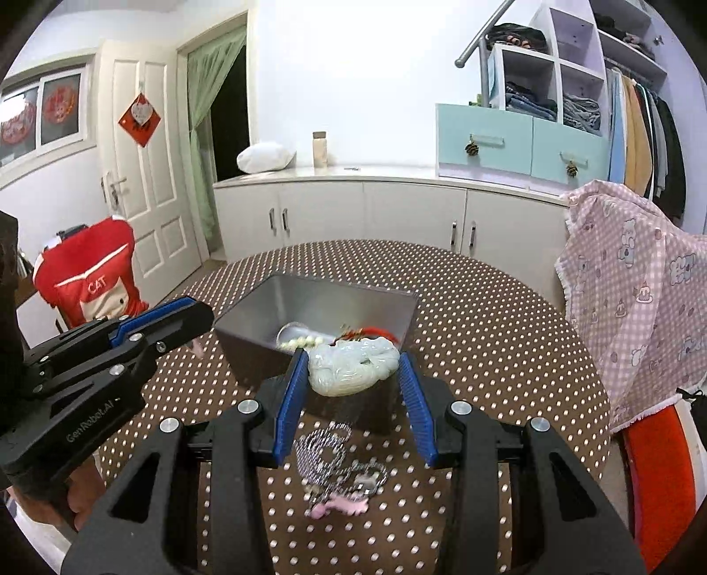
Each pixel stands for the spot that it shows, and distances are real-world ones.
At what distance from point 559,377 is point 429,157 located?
1299 mm

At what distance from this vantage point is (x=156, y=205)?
155.0 cm

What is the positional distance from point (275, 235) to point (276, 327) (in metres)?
0.985

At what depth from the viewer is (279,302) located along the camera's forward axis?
0.890 ft

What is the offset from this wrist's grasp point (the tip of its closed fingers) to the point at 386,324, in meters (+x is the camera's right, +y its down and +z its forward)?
(0.029, -0.004, 0.113)

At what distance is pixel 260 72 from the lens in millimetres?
1225

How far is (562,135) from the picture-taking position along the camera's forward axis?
669 millimetres

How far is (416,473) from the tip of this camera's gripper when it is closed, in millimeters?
99

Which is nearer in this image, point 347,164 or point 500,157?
point 500,157

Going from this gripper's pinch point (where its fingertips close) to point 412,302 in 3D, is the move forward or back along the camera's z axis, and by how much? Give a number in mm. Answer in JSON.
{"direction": "forward", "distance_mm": 91}

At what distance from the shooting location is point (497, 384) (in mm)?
208

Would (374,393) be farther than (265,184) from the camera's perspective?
No

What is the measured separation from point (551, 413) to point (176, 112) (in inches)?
100.57

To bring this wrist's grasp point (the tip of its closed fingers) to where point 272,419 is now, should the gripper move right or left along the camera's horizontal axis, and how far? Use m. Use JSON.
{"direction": "left", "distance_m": 0.026}

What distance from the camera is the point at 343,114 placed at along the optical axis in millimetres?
1253

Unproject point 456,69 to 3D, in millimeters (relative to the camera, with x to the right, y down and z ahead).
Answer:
(507, -1075, 945)

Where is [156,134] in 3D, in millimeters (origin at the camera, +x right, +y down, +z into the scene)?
(-1436, -1122, 1366)

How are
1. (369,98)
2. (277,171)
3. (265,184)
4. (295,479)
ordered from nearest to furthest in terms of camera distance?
(295,479)
(265,184)
(369,98)
(277,171)

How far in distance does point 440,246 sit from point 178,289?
1.893 m

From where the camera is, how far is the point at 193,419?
18.2cm

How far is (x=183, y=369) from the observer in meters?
0.232

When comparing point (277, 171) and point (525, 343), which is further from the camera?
point (277, 171)

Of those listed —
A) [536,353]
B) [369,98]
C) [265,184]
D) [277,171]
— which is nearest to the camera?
[536,353]

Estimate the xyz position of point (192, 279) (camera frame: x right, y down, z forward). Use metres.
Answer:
(-1.301, -0.075, 1.951)

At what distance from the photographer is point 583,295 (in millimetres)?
709

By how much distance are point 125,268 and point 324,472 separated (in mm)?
987

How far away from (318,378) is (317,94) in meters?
1.587
